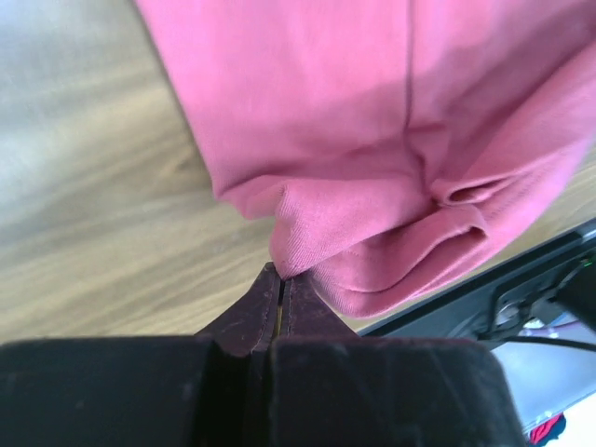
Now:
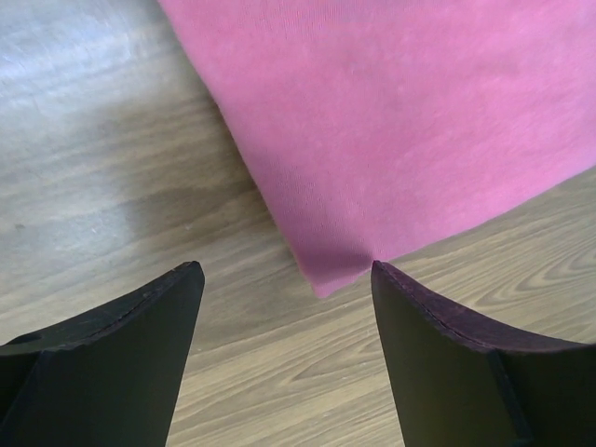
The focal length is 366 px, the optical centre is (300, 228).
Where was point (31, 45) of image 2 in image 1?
out of view
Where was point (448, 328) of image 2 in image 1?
on the gripper
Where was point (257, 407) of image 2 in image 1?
[132, 212]
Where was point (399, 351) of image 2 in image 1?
on the gripper
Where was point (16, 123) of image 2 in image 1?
out of view
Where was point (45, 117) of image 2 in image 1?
out of view
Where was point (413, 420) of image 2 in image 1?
on the gripper
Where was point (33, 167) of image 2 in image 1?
out of view
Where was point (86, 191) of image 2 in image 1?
out of view
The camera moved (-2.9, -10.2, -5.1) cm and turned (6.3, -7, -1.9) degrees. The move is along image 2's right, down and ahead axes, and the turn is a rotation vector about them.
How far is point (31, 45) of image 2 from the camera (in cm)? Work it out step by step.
Match in image 1: out of view, so can't triangulate
Estimated depth ≈ 11.3 cm
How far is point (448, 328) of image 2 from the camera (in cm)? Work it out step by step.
Match in image 1: it moves with the camera, so can't triangulate
Estimated depth ≈ 7.9 cm
